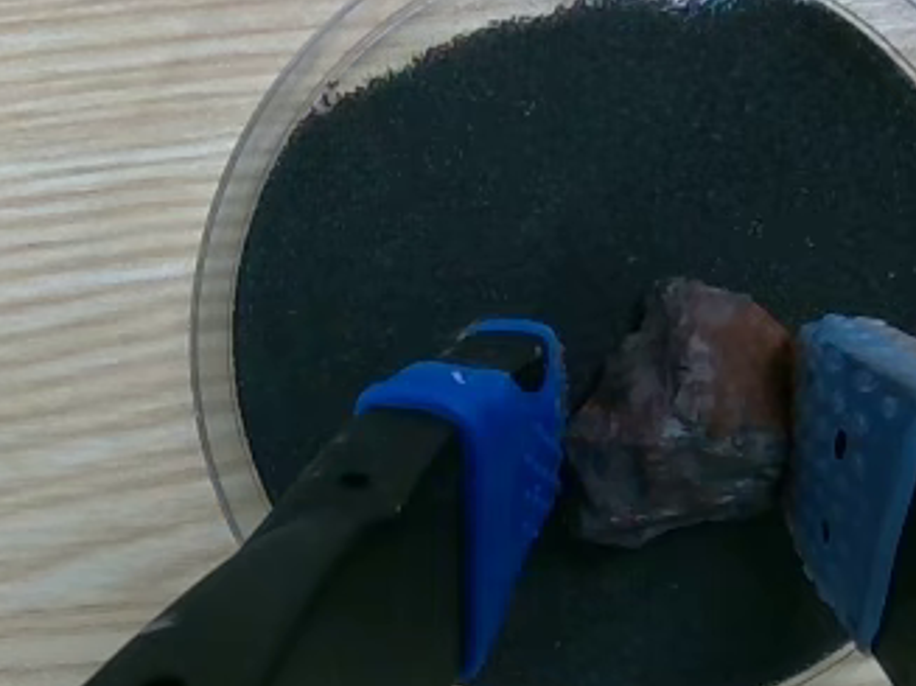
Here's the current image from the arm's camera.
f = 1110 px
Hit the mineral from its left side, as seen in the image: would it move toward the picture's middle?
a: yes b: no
b
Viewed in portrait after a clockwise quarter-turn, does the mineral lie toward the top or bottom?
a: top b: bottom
b
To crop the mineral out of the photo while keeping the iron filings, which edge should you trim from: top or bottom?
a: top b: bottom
b
